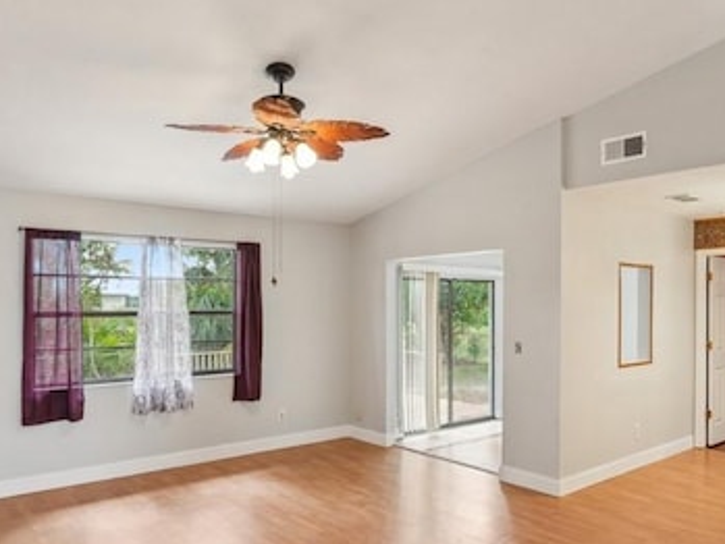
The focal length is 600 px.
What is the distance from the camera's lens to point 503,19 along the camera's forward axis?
3.31m

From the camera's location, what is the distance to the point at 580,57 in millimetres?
3803

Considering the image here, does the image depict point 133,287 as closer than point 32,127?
No

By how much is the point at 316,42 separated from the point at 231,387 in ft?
12.7

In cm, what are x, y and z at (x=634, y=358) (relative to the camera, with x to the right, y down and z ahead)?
(262, 83, 561)

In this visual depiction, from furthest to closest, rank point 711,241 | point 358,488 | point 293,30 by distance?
1. point 711,241
2. point 358,488
3. point 293,30

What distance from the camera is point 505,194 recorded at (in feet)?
17.2

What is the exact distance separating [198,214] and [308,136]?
3.18 metres

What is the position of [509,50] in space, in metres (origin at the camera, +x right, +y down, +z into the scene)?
(0.90, -1.34, 3.64)

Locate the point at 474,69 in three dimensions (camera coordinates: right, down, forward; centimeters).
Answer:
(72, -128, 381)

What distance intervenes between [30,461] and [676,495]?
5314mm

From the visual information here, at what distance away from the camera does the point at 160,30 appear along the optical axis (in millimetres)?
3092

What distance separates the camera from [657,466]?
5544mm

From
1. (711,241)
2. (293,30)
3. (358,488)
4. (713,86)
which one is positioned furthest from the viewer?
(711,241)

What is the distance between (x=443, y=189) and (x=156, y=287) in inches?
114

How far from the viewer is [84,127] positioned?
409 centimetres

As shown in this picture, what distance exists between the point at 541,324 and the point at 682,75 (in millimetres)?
2097

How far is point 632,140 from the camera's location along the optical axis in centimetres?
426

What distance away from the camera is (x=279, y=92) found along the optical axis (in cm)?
366

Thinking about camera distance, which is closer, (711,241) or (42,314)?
(42,314)

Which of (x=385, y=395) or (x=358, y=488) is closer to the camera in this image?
(x=358, y=488)

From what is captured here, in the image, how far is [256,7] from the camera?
2.98 m

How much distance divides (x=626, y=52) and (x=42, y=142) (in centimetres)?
396
